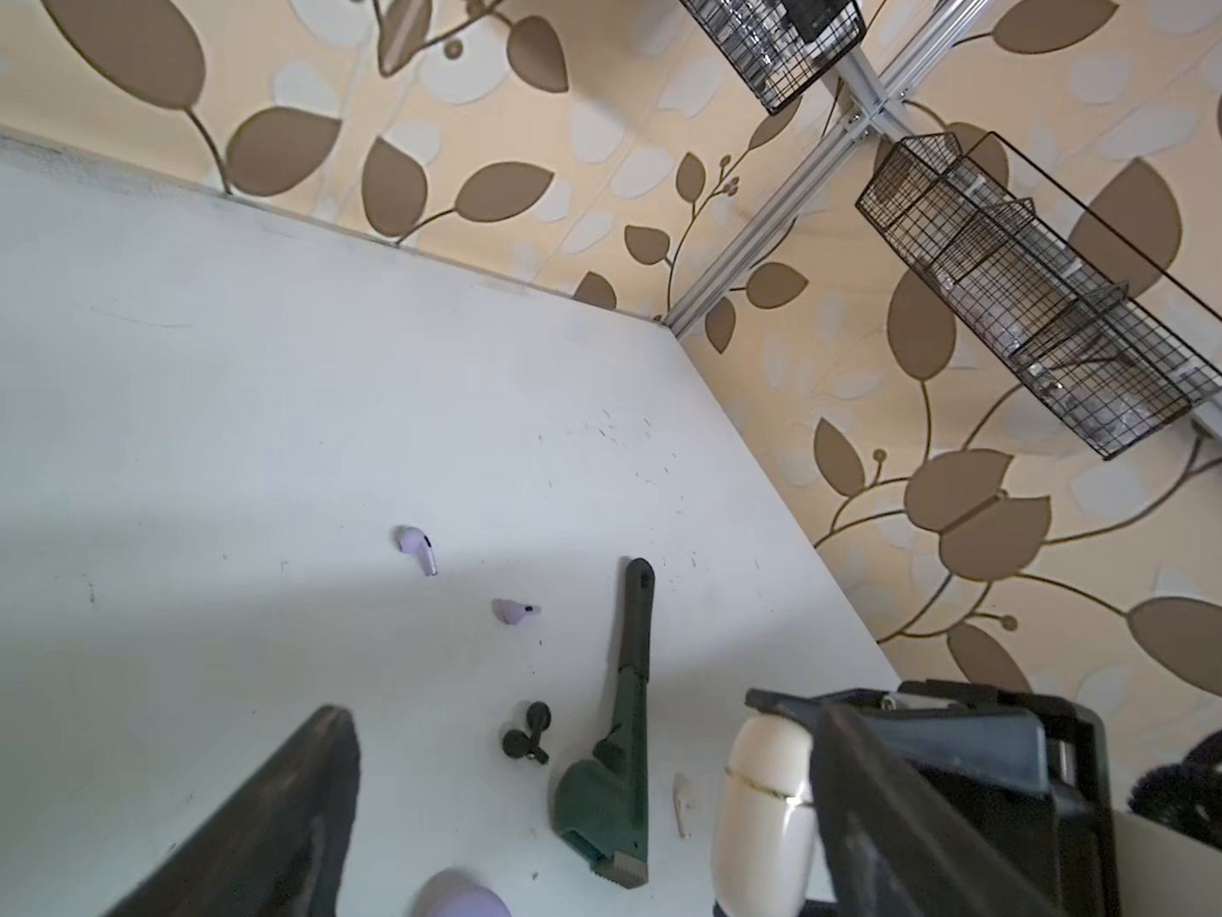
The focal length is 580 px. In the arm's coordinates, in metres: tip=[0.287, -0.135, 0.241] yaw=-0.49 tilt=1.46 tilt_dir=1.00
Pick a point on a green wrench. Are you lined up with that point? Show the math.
Green wrench: at (602, 789)
Spot straight below the gripper: below the image
Error right in the image ≈ 0.161 m
Error up in the image ≈ 0.110 m
Image right, in the arm's axes = (cos(yaw), sin(yaw)) = (cos(-0.49), sin(-0.49)) = (0.882, -0.471)
Image up, in the arm's axes = (-sin(yaw), cos(yaw)) = (0.471, 0.882)
Move = error right × image right + error up × image up = 0.161 × (0.882, -0.471) + 0.110 × (0.471, 0.882) = (0.194, 0.021) m
Target = tip + move = (0.287, -0.135) + (0.194, 0.021) = (0.481, -0.114) m
Length of the move = √(0.194² + 0.021²) = 0.195 m
Lined up (within 0.02 m)? 0.195 ≥ 0.02, so no
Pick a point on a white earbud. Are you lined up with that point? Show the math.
White earbud: at (684, 804)
Spot straight below the gripper: below the image
Error right in the image ≈ 0.246 m
Error up in the image ≈ 0.130 m
Image right, in the arm's axes = (cos(yaw), sin(yaw)) = (cos(-0.49), sin(-0.49)) = (0.882, -0.471)
Image up, in the arm's axes = (-sin(yaw), cos(yaw)) = (0.471, 0.882)
Move = error right × image right + error up × image up = 0.246 × (0.882, -0.471) + 0.130 × (0.471, 0.882) = (0.278, -0.001) m
Target = tip + move = (0.287, -0.135) + (0.278, -0.001) = (0.565, -0.136) m
Length of the move = √(0.278² + (-0.001)²) = 0.278 m
Lined up (within 0.02 m)? 0.278 ≥ 0.02, so no
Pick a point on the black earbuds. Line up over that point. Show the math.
Black earbuds: at (520, 741)
Spot straight below the gripper: below the image
Error right in the image ≈ 0.110 m
Error up in the image ≈ 0.125 m
Image right, in the arm's axes = (cos(yaw), sin(yaw)) = (cos(-0.49), sin(-0.49)) = (0.882, -0.471)
Image up, in the arm's axes = (-sin(yaw), cos(yaw)) = (0.471, 0.882)
Move = error right × image right + error up × image up = 0.110 × (0.882, -0.471) + 0.125 × (0.471, 0.882) = (0.156, 0.058) m
Target = tip + move = (0.287, -0.135) + (0.156, 0.058) = (0.443, -0.077) m
Length of the move = √(0.156² + 0.058²) = 0.166 m
Lined up before moving (within 0.02 m)? 0.166 ≥ 0.02, so no
